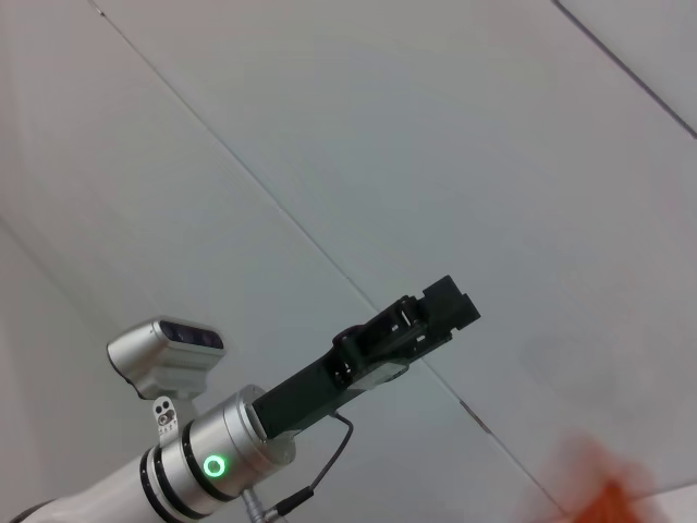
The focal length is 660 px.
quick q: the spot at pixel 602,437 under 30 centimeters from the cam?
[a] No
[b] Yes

[a]

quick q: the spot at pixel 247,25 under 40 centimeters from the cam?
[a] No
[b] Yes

[a]

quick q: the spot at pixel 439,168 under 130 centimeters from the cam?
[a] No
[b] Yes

[b]

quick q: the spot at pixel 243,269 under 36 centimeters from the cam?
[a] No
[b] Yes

[a]

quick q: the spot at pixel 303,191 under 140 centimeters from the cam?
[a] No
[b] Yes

[b]

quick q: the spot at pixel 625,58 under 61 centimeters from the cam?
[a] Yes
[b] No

[a]

